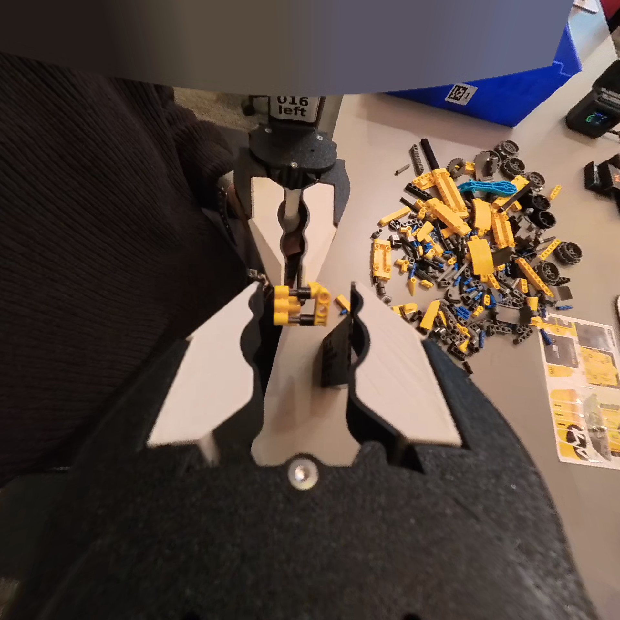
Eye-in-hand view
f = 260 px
Operator: ok so the printed sheet at [587, 379] and the surface at [266, 212], which one is further away from the camera in this shot
Robot: The printed sheet at [587, 379]
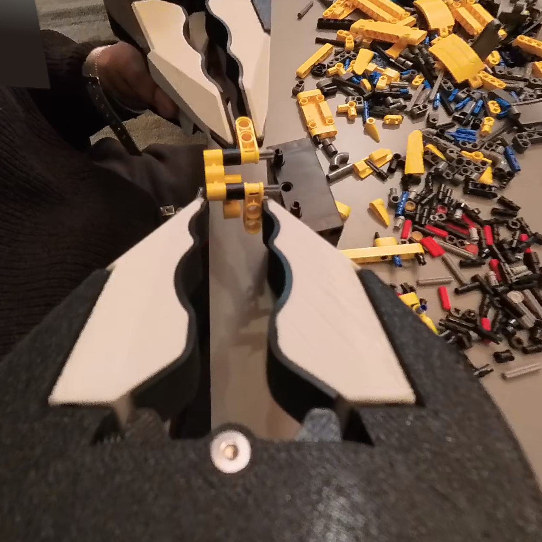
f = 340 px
Operator: ok so the assembly at [220, 170] and the black box at [304, 181], which one is further away from the camera in this shot
Robot: The black box
